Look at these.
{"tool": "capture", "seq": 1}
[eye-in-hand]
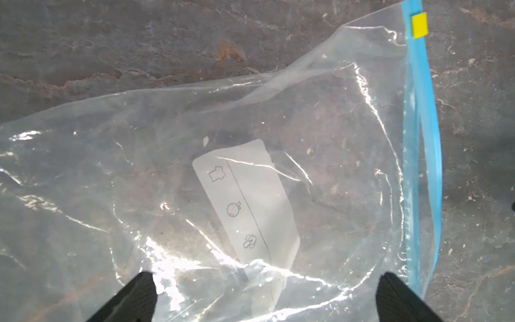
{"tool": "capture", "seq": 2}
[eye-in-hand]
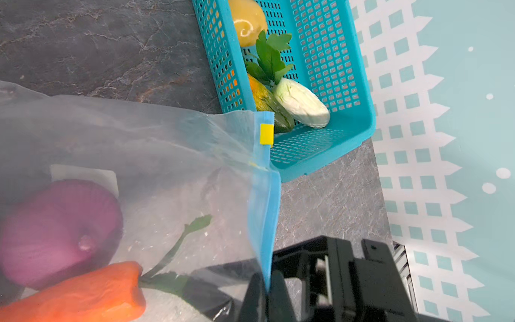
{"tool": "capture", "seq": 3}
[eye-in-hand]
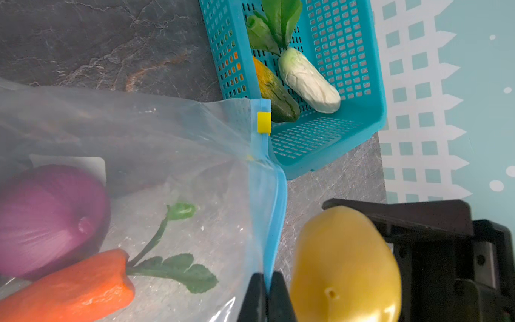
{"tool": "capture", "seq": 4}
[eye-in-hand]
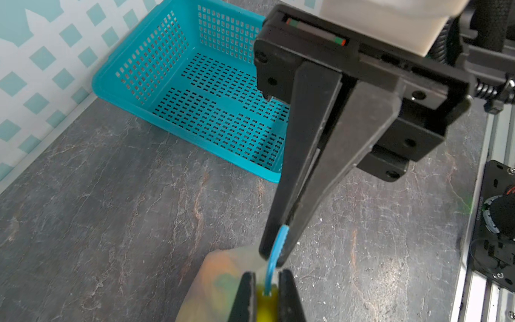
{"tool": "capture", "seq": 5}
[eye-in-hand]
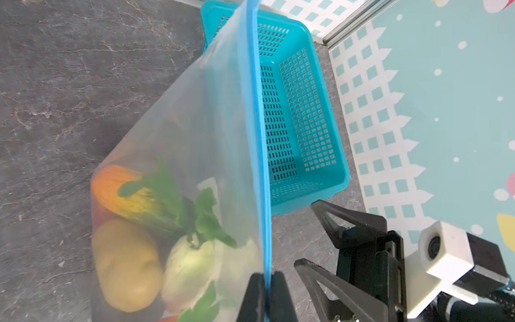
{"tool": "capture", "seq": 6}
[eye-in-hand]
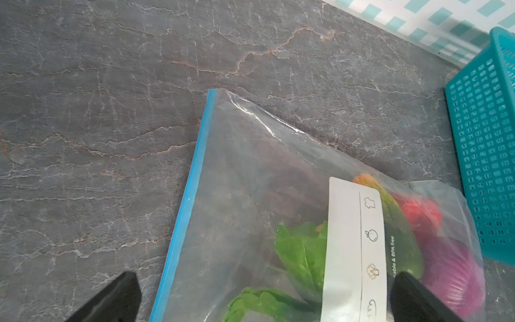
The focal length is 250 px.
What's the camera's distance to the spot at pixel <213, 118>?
292 millimeters.
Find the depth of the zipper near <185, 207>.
246 millimeters.
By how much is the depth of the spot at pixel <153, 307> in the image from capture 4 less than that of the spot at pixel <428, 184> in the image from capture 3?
193 millimeters.
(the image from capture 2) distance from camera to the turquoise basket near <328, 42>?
428 millimeters.
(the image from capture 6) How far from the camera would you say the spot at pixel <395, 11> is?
455 millimeters.
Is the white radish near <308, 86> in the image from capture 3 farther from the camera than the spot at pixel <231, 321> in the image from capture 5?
Yes.
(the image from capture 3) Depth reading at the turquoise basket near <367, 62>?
381 millimeters.
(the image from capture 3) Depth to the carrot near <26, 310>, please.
174 millimeters.
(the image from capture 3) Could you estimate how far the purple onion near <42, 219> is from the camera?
181 millimeters.
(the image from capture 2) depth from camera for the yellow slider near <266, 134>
151 millimeters.
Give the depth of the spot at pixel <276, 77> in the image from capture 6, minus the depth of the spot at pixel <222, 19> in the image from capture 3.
81 millimeters.
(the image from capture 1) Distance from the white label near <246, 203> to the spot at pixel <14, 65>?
158 millimeters.
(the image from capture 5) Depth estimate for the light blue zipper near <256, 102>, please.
92 millimeters.
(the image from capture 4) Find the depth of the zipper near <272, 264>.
95 millimeters.
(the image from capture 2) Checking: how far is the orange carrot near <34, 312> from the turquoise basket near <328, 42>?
466 millimeters.
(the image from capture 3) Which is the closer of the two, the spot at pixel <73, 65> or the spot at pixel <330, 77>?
The spot at pixel <73, 65>.
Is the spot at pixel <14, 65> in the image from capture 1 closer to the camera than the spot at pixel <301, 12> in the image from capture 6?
Yes.
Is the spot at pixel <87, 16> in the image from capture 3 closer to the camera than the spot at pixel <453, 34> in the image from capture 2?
Yes.
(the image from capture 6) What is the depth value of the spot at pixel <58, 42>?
254 millimeters.
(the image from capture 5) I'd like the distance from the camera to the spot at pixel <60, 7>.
391 millimeters.
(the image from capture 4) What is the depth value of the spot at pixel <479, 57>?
149 millimeters.
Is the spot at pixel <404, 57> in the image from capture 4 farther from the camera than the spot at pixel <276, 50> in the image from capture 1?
No.
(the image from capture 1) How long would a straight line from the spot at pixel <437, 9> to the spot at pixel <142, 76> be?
248 millimeters.
